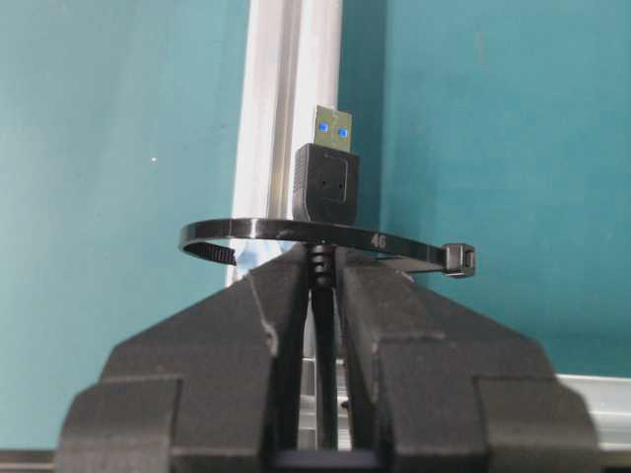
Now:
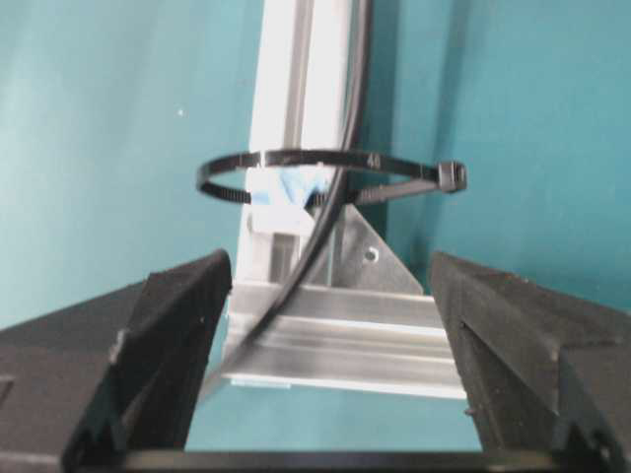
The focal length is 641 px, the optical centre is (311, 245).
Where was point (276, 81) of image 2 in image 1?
[259, 137]
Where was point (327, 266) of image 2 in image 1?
hidden
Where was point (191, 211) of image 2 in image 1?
[168, 275]
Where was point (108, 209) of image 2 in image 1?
[77, 275]
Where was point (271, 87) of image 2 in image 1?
[254, 144]
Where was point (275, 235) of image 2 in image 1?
hidden
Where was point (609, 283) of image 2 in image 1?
[606, 339]
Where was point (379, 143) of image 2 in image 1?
[365, 197]
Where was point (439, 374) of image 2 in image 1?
hidden
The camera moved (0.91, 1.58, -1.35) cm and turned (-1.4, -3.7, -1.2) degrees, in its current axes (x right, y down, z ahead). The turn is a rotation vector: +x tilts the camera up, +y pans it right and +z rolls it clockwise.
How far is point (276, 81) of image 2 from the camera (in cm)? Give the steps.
Match in image 1: (259, 137)
Lens distortion: small
Corrected for the turn = (259, 137) rotated by (1.4, 3.7, 1.2) degrees = (303, 121)
Disparity in y = 121 − 81 = 40 px
Pixels from centre = 121 − 245 = -124 px
Depth = (focal length × move down − pixels from centre × move ahead) ÷ disparity = (641 × 1.58 − (-124) × (-1.35)) ÷ 40 = (1012.78 − 167.4) ÷ 40 = 845.38 ÷ 40 = 21.1 cm
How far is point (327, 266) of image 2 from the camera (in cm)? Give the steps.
Match in image 1: hidden, so can't triangulate
Depth by eye ≈ 19.8 cm
